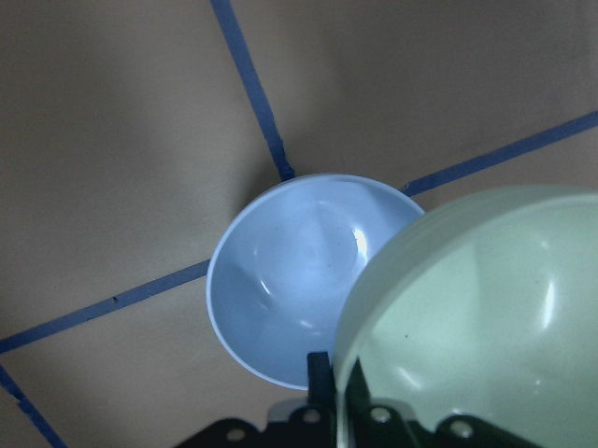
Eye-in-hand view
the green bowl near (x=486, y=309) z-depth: 8 inches.
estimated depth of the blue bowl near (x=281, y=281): 11 inches.
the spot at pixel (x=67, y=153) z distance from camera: 10 inches.
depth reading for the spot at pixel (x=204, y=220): 11 inches.
